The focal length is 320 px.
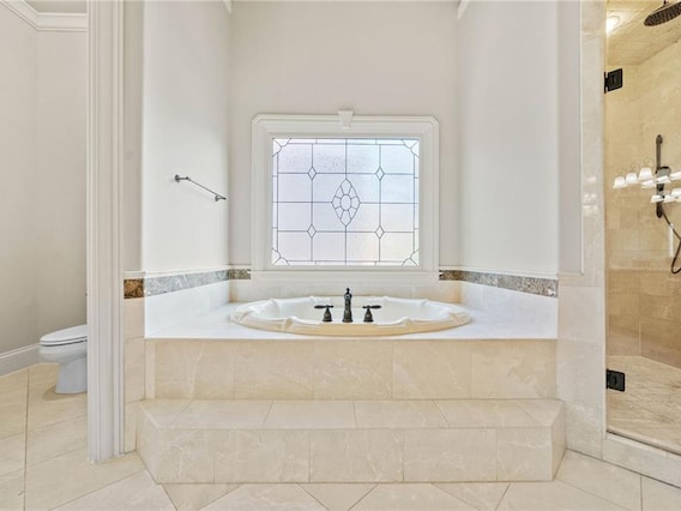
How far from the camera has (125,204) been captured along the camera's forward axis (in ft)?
4.58

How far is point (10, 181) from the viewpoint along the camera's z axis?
7.81 ft

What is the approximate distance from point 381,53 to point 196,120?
5.19 ft

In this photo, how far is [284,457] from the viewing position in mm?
1245

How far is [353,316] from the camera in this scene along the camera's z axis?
2362 millimetres

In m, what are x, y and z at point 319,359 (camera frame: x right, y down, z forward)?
(-0.09, 0.48, 1.47)

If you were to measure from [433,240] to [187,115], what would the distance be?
195cm

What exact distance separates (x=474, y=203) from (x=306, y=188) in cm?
134

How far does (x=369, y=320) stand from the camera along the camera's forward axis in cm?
214

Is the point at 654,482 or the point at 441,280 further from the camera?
the point at 441,280

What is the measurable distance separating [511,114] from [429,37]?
1173 millimetres

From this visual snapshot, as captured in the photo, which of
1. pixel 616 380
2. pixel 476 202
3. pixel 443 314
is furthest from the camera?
pixel 476 202

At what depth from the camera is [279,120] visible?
258 cm

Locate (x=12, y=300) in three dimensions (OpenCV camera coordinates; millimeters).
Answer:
(-2424, 333, 2397)

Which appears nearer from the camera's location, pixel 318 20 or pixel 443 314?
pixel 443 314

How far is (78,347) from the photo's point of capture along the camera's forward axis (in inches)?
77.9

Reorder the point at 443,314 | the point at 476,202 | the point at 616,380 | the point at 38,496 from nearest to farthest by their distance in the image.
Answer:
the point at 38,496
the point at 616,380
the point at 443,314
the point at 476,202

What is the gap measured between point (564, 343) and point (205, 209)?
219 cm

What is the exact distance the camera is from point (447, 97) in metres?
2.60

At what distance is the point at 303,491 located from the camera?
1203 millimetres

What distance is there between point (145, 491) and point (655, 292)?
3.27 metres

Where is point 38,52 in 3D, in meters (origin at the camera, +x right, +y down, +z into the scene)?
(-2.40, -1.62, 2.58)

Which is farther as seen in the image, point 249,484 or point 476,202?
point 476,202
